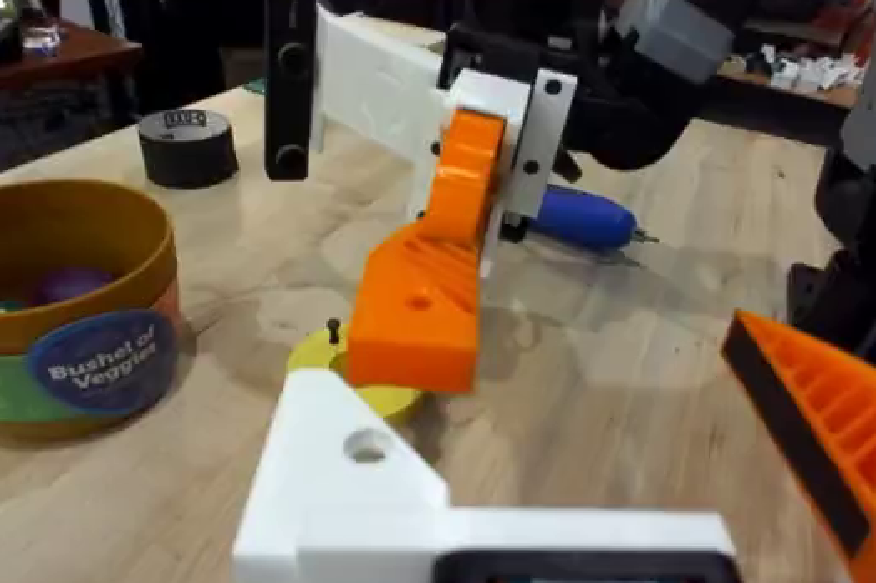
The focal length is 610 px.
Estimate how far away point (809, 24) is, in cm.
167.3
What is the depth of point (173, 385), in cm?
38.3
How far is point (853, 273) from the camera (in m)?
0.421
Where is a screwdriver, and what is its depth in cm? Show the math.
Location: (584, 219)
Endpoints: (578, 246), (593, 194)
Span in pixels = sqrt((593 - 578)^2 + (246 - 194)^2) = 54 px
Actual span ≈ 4.8 cm
Distance from the camera = focal length * actual span / span in pixels = 610 * 4.8 / 54 = 54.2 cm
